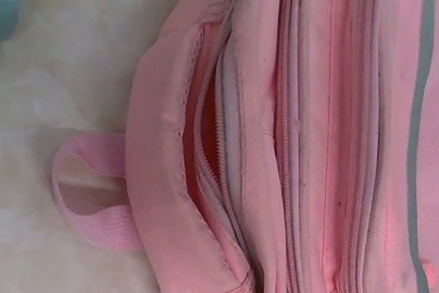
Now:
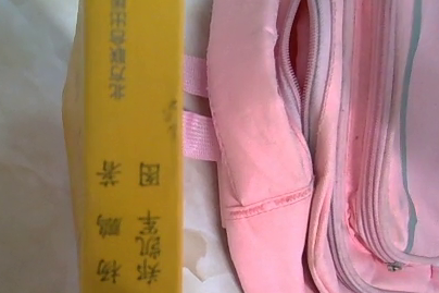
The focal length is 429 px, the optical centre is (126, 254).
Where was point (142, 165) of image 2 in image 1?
out of view
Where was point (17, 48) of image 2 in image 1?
out of view
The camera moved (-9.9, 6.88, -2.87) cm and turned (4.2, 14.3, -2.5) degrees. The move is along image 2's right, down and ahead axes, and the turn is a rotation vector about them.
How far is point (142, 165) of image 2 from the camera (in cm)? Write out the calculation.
In image 1: out of view, so can't triangulate
Estimated depth ≈ 5.5 cm
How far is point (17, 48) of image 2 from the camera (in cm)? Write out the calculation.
In image 1: out of view, so can't triangulate
Estimated depth ≈ 19.2 cm
